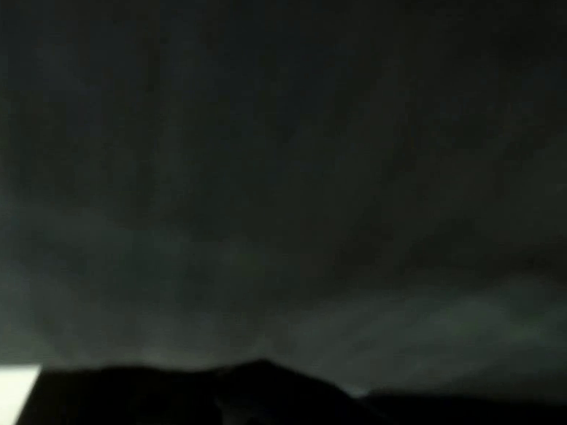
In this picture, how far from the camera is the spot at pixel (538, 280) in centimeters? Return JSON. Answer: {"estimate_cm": 6}
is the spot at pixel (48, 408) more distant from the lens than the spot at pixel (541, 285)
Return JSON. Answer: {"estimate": true}
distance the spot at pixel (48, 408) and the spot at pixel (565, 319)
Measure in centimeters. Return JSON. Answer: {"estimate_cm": 8}
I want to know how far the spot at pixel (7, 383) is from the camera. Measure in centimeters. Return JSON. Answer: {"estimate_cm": 33}
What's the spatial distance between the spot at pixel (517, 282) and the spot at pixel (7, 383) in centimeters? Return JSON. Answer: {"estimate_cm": 34}
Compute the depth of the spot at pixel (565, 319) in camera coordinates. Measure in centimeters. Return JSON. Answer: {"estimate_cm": 7}
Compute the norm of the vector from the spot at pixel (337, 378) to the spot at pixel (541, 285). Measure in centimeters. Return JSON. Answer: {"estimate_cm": 3}
